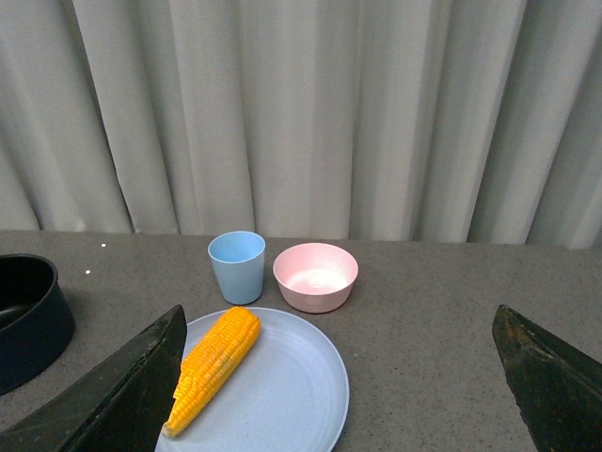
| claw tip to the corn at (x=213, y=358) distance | 13 in |
